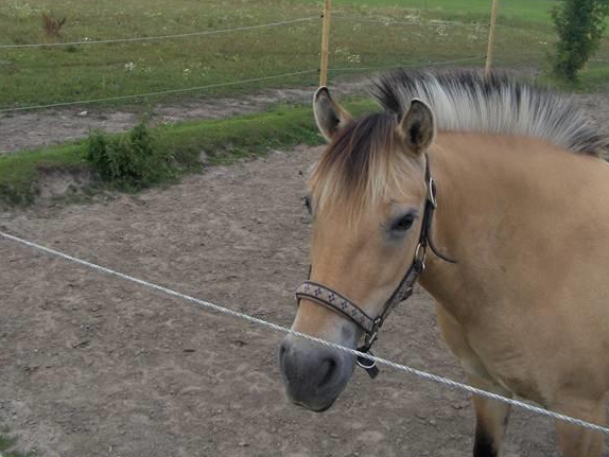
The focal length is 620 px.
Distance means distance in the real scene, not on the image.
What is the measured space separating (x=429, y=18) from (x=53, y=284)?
27.0 m

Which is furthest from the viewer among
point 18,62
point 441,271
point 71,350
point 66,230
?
point 18,62

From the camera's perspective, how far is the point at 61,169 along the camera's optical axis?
6696mm

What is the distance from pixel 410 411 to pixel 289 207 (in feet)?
11.3

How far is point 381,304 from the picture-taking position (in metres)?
2.05

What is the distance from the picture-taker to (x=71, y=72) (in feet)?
37.2

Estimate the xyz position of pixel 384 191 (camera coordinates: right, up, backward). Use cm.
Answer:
(25, 12, -198)

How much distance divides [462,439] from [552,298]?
1.50 metres

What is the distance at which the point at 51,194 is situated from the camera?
255 inches

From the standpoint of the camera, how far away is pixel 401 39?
20.4 metres

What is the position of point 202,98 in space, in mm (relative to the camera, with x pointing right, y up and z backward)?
(-1787, 2277, -10748)

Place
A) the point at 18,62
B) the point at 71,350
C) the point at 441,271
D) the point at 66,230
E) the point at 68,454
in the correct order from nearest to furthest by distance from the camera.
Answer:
the point at 441,271, the point at 68,454, the point at 71,350, the point at 66,230, the point at 18,62

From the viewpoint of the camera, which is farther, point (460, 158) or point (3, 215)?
point (3, 215)

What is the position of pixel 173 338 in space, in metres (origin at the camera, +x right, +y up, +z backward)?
(-0.91, -0.77, -4.33)

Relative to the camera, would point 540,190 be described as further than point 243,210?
No

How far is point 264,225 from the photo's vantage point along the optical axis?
6341 mm

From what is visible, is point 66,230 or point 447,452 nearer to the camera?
point 447,452

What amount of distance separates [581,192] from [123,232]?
14.5ft

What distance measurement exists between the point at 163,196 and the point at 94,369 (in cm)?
317

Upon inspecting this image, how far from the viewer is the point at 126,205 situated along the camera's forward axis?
6.56 meters

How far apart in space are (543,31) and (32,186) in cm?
2726

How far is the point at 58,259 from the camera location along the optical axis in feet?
17.4

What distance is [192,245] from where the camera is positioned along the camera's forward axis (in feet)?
18.9
